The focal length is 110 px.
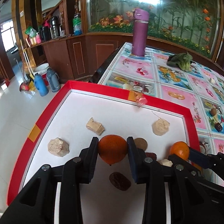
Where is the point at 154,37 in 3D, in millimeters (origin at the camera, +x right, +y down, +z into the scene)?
(508, -902, 961)

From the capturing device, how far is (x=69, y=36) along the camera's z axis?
100.2 cm

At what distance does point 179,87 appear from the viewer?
10.69 inches

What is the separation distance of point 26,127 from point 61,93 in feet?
4.238

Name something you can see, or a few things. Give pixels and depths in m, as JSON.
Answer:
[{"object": "dark red date", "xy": [119, 181], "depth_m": 0.106}, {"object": "red tray", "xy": [99, 88], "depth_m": 0.201}]

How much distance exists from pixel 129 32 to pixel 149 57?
2.926 feet

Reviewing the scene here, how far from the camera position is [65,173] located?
6.0 centimetres

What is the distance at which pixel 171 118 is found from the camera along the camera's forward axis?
0.193 m

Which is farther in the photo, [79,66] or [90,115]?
[79,66]

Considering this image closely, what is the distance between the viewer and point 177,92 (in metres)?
0.256

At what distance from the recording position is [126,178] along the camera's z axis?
11.0 centimetres

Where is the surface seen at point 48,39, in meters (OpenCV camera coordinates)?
(-0.875, -1.013, 1.015)

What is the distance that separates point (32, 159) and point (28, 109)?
1527 millimetres

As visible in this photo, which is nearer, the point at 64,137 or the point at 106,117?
the point at 64,137

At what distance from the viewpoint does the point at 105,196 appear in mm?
102

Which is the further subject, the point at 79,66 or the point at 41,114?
the point at 79,66

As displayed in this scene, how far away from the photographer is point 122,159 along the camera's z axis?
10.8 cm

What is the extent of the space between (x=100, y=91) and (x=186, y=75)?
0.375 metres
